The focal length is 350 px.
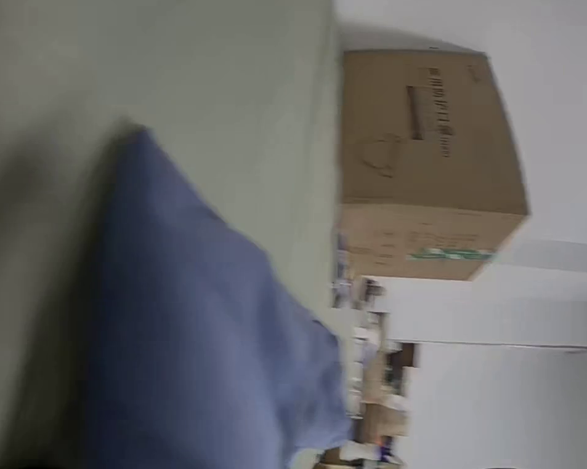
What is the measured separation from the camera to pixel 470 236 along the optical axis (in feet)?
2.941

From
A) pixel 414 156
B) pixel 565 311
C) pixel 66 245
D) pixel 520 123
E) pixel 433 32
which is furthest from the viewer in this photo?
pixel 565 311

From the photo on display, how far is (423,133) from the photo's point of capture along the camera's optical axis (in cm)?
86.3

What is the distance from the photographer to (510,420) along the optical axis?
2.692 m

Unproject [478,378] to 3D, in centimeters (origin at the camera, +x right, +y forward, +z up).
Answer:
(182.9, 290.4, -131.5)

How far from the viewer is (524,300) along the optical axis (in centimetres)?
301.9

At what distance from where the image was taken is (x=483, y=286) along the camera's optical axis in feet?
9.350

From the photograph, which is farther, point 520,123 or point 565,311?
point 565,311

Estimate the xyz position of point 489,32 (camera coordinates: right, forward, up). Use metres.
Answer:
(0.632, 0.929, 0.688)

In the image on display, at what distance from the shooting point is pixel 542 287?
8.694ft

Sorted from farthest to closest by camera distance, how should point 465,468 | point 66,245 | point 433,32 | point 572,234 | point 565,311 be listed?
point 565,311 > point 465,468 > point 572,234 > point 433,32 > point 66,245

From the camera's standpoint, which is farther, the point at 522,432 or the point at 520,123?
the point at 522,432

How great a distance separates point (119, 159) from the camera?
9.9cm

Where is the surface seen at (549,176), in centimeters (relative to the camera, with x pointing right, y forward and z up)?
(133.4, 153.1, 36.8)

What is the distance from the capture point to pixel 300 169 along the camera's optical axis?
391mm

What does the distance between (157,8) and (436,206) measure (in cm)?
76.9

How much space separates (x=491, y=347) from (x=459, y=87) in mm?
2961

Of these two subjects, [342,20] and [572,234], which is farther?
[572,234]

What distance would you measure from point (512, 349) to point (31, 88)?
151.33 inches

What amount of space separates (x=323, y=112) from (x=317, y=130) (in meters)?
0.096

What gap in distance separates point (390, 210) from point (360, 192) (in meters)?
0.088

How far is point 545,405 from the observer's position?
8.811 feet

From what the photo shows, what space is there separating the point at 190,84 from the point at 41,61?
0.261 ft
